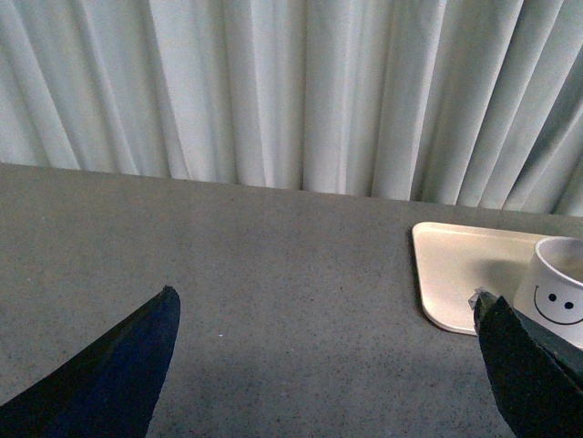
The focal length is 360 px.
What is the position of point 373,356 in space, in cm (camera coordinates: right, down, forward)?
(8.5, 13.5, 37.3)

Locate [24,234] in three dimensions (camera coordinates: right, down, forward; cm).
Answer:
(-41.3, 1.5, 55.7)

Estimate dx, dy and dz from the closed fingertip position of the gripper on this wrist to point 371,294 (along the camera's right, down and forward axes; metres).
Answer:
(0.091, 0.066, 0.352)

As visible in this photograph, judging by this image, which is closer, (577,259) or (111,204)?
(577,259)

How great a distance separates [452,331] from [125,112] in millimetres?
646

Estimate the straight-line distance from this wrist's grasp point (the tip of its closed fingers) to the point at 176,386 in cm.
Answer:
29.4

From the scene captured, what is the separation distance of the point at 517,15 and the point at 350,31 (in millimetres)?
219

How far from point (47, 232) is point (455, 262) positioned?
61.6 centimetres

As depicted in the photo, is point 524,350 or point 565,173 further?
point 565,173

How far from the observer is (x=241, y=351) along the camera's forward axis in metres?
0.374

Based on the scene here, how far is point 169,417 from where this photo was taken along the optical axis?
1.025ft

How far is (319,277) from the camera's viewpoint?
18.91 inches

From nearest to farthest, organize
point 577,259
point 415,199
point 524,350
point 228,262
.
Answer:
1. point 524,350
2. point 577,259
3. point 228,262
4. point 415,199

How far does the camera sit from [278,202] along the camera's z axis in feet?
2.207

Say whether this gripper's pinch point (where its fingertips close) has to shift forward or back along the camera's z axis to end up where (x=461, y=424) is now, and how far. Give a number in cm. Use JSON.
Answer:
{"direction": "forward", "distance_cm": 21.1}

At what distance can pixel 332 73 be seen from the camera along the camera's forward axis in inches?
22.41

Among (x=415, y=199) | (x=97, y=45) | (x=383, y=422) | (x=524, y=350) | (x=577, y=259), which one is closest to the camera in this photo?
(x=524, y=350)

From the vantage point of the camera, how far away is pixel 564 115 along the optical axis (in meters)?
0.542

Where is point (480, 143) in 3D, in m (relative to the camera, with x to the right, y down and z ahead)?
(0.307, -0.131, 0.585)

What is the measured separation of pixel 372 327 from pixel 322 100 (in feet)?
1.223

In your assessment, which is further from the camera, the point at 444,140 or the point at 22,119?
the point at 22,119

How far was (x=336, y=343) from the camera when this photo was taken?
0.385 metres

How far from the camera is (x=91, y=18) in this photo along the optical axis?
563mm

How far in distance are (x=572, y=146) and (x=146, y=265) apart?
68.1 cm

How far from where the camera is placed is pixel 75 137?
2.362 feet

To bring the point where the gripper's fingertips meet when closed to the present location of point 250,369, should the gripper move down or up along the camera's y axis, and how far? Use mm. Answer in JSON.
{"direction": "down", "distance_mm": 121}

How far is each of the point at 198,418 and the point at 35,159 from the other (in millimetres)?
719
